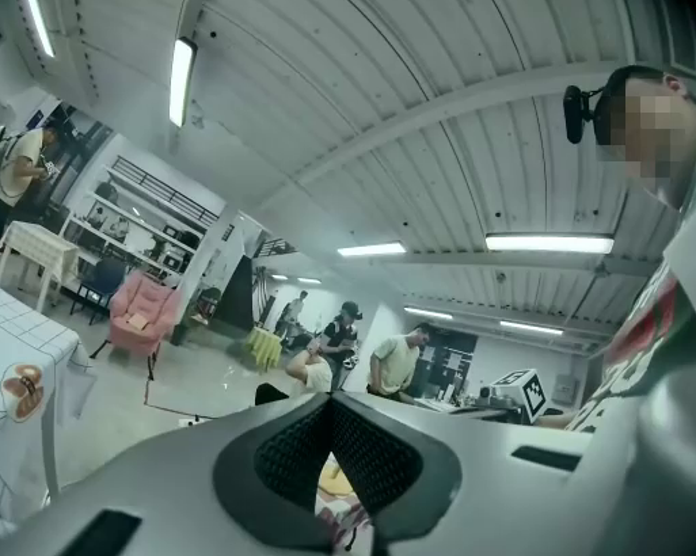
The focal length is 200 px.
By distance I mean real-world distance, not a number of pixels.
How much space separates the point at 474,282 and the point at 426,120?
309.6cm

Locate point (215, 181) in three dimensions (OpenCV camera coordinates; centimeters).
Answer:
(-257.1, -198.5, 337.1)

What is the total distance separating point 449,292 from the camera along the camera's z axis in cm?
432.3

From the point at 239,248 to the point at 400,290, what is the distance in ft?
16.125

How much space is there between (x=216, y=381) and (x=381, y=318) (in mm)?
3725

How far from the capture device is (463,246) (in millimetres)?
2812

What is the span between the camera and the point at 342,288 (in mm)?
5180

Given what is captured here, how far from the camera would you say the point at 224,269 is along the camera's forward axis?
18.048 feet

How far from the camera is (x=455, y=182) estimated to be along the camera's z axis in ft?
6.327

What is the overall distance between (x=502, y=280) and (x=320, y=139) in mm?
3405

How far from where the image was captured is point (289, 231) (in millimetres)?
4462

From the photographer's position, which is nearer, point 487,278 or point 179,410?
point 179,410

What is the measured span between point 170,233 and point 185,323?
4.925ft

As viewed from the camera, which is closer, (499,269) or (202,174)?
(499,269)

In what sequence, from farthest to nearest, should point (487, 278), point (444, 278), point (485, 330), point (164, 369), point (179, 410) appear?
1. point (485, 330)
2. point (444, 278)
3. point (487, 278)
4. point (164, 369)
5. point (179, 410)

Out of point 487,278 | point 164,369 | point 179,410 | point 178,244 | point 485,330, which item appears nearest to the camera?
point 179,410

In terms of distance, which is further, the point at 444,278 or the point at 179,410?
the point at 444,278

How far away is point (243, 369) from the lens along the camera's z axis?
2.985 m

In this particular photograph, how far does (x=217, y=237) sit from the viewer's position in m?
3.279

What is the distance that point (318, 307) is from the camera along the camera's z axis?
5.030 meters

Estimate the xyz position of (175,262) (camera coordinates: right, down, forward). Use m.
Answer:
(-2.566, -0.282, 2.450)

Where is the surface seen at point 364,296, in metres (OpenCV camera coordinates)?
(0.409, 0.452, 5.057)

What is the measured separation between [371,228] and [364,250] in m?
0.395
